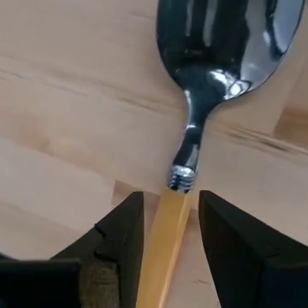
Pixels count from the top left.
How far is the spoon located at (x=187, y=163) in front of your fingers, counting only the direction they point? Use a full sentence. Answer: Along where the gripper points, the separation between its tips and the spoon located at (x=187, y=163) is 10 mm.
